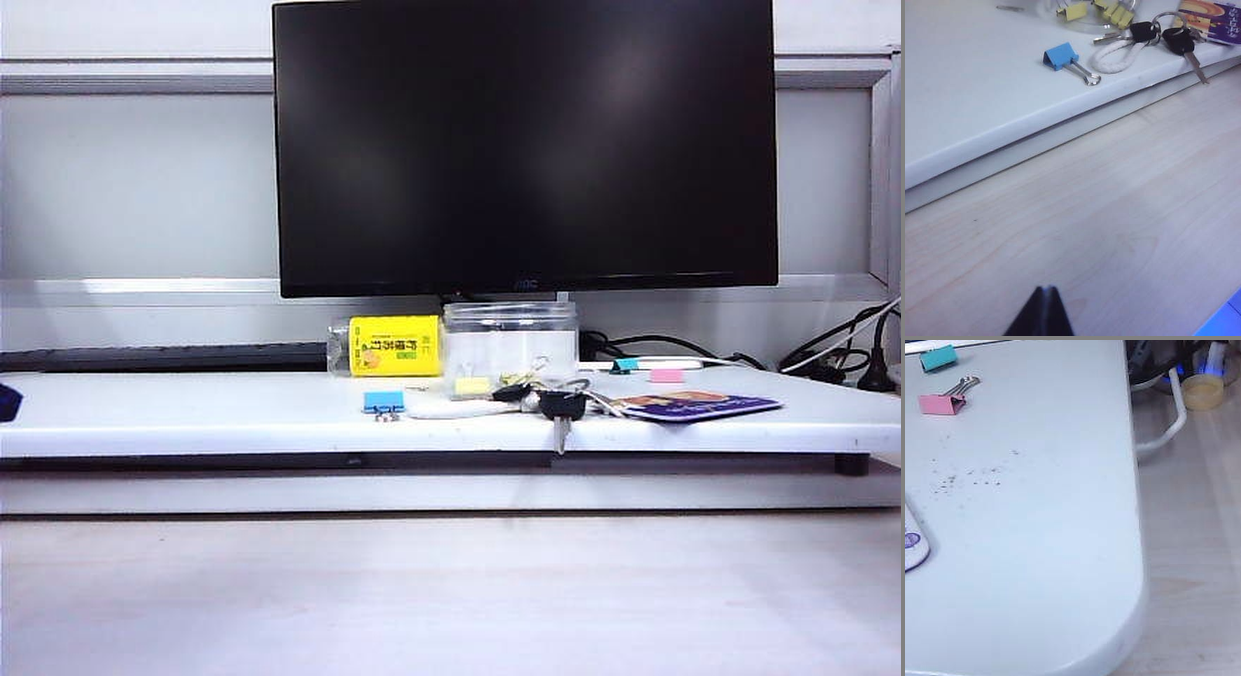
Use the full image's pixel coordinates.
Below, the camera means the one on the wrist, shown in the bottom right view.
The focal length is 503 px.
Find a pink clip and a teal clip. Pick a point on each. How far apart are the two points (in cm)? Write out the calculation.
Pink clip: at (942, 401), depth ≈ 32.1 cm
Teal clip: at (937, 357), depth ≈ 37.4 cm
Gap across the image ≈ 5.0 cm
Depth gap = 37.4 - 32.1 = 5.3 cm
Distance = sqrt(gap across the image^2 + depth gap^2) = sqrt(5.0^2 + 5.3^2) = 7.3 cm
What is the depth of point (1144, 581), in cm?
19.4
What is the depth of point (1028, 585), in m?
0.20
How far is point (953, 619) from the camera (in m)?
0.19
